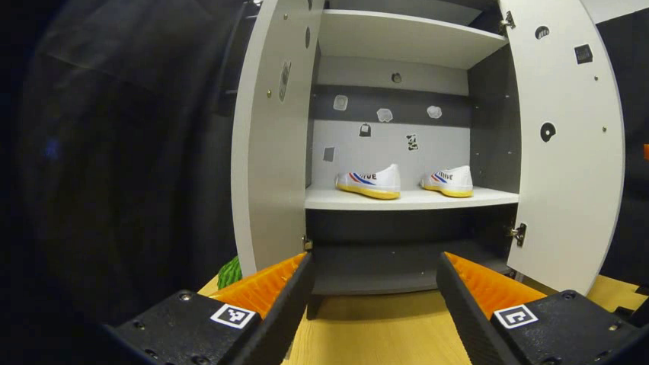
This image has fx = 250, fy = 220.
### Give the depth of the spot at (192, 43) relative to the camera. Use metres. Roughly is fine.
about 0.60 metres

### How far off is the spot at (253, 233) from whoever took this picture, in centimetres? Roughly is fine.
about 18 centimetres

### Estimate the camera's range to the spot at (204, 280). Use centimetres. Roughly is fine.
about 79 centimetres

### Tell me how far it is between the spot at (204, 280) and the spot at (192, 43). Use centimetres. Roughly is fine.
about 95 centimetres

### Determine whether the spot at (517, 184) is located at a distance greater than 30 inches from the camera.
no

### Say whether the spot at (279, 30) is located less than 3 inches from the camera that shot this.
no

